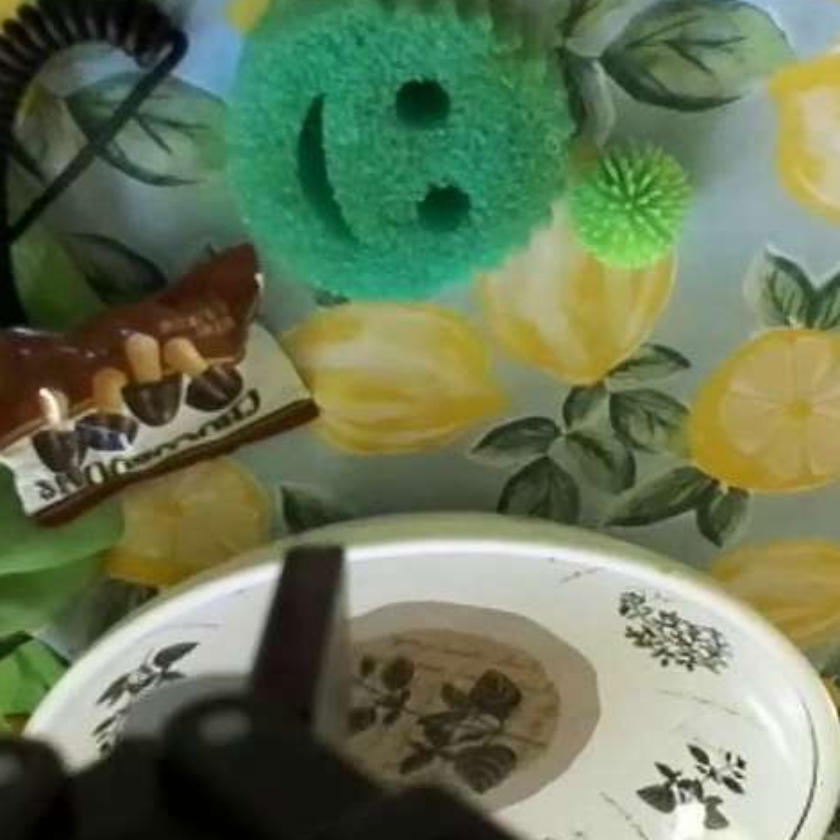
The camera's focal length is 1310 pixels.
The small bright green spiky ball at 631,208 is approximately 0.04 m in width.
The real-world distance between the small bright green spiky ball at 631,208 and the round green smiley sponge at 392,129 is approximately 0.08 m.
